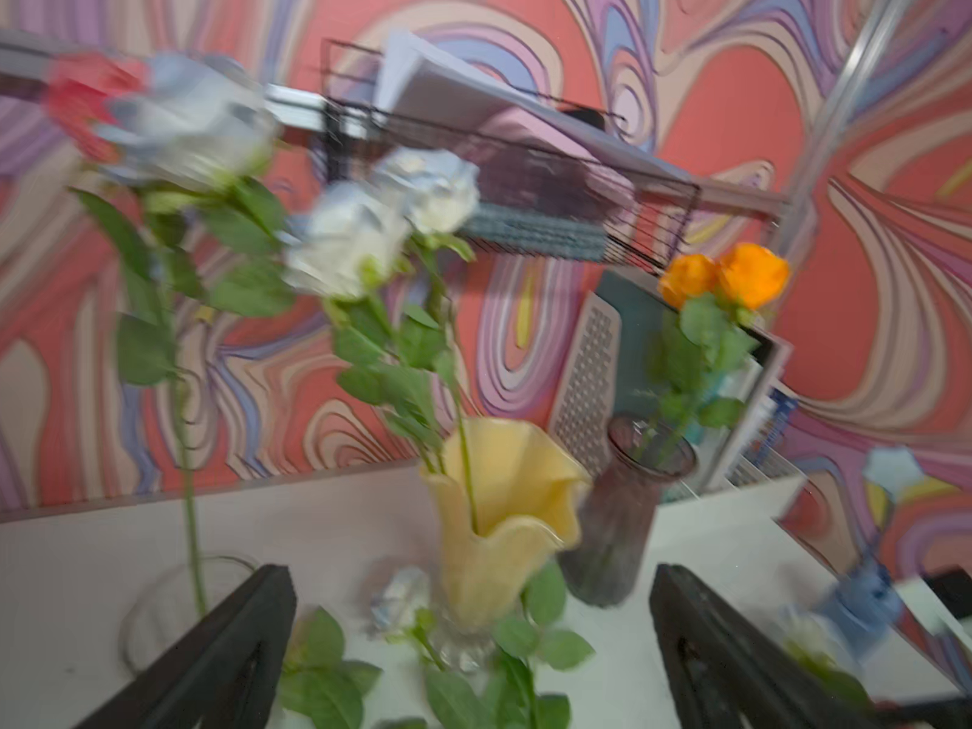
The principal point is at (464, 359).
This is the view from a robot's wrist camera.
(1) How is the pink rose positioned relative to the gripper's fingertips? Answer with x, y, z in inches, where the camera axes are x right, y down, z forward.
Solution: (-8.2, -7.7, 5.2)
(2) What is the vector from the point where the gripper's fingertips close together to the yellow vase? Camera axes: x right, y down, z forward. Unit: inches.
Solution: (2.4, 2.6, 12.3)
